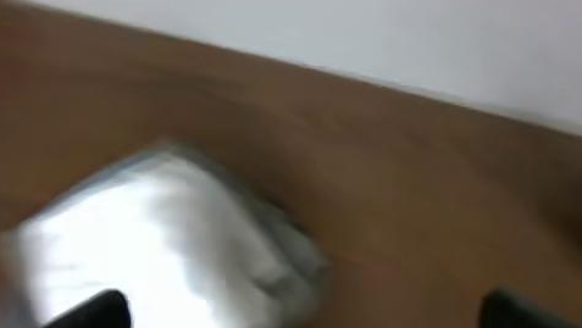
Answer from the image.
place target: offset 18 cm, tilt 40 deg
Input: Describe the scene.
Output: A blurry view shows a brown surface with a bright white, cloth-like item at the lower left, greyer along its right side. A pale area runs across the top of the photo. Dark gripper tips show at the bottom edge.
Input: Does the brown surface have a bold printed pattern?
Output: No, it looks mostly plain, with only soft, blurry lighter and darker patches.
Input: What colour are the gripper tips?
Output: The gripper tips are black.
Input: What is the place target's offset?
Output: 18 cm
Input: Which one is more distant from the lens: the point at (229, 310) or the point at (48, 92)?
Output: I think the point at (48, 92).
